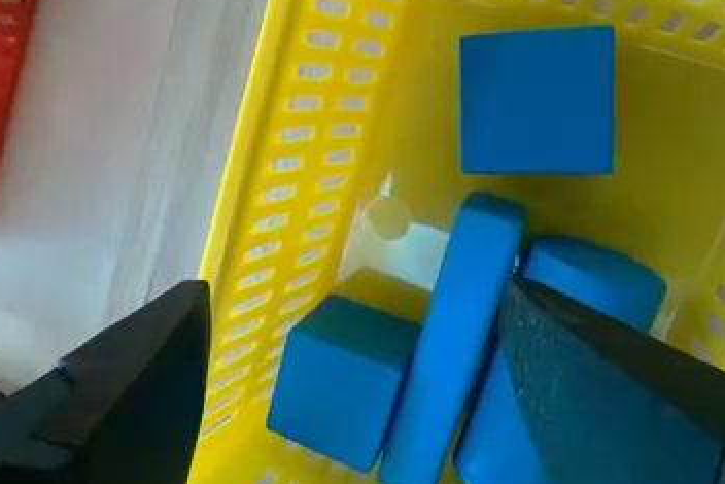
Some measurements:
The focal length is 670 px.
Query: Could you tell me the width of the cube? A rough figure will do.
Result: 3 centimetres.
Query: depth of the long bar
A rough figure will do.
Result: 16 centimetres.
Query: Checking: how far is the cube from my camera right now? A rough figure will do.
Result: 14 centimetres.
